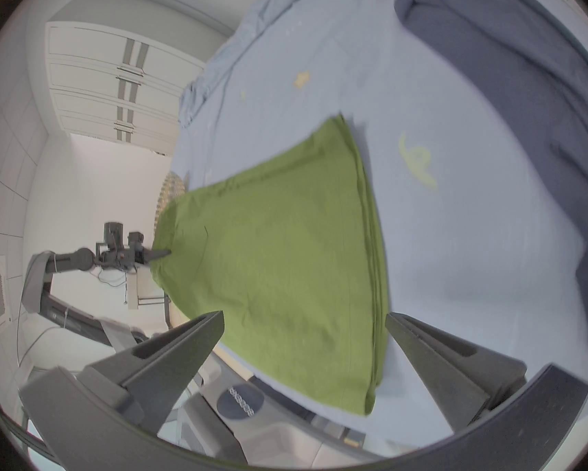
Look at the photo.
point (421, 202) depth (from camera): 11 centimetres
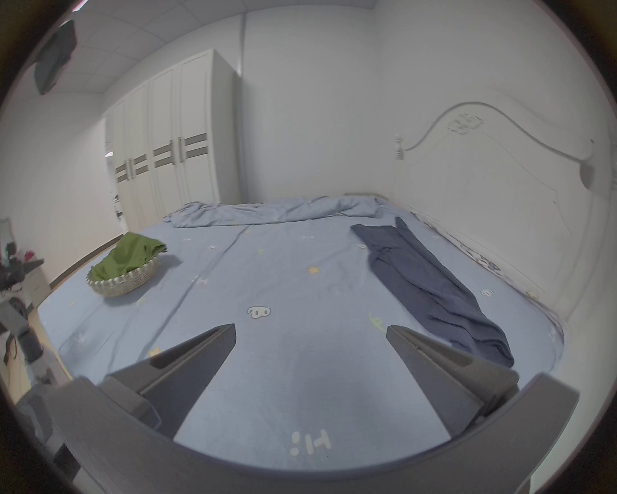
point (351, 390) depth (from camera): 19 centimetres
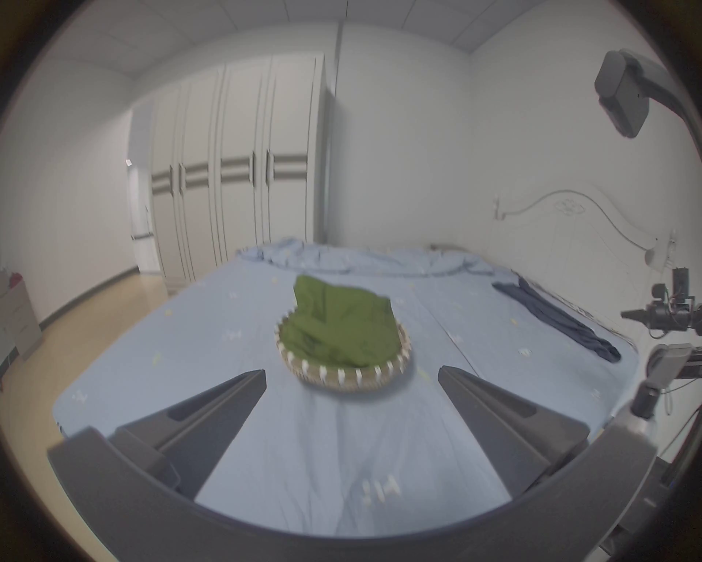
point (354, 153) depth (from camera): 161 centimetres
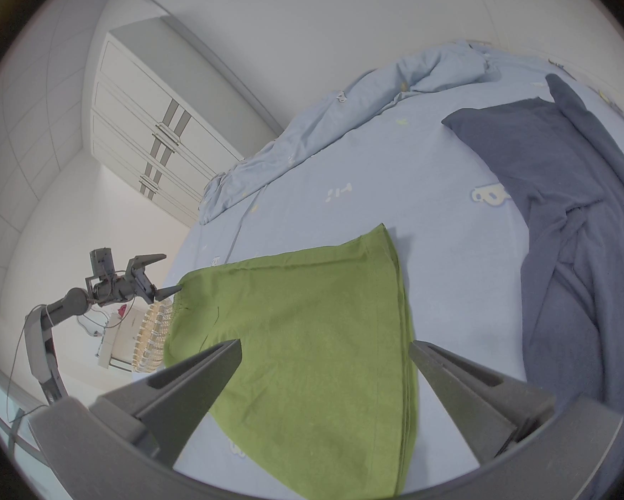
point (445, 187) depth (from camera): 18 centimetres
